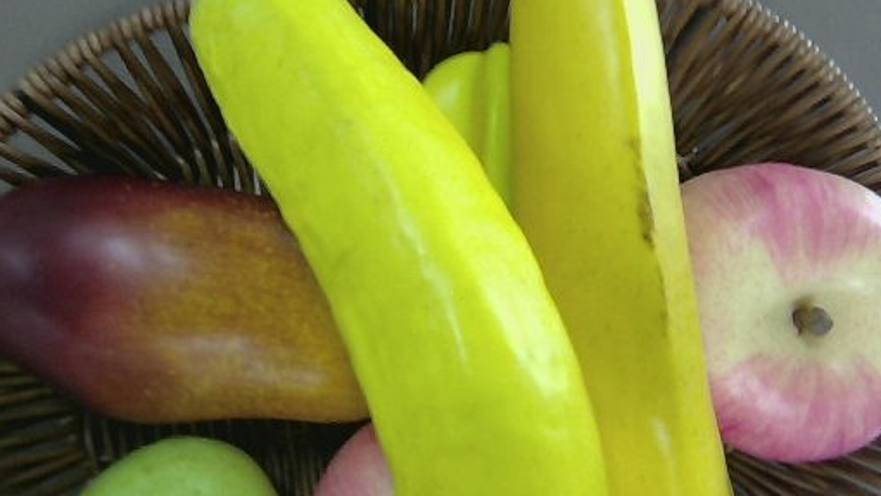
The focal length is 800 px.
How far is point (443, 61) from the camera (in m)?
0.26
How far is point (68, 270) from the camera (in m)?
0.20
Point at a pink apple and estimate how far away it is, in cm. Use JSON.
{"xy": [816, 284], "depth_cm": 20.4}
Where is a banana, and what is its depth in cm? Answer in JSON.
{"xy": [593, 151], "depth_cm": 18.1}
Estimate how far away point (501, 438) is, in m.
0.14
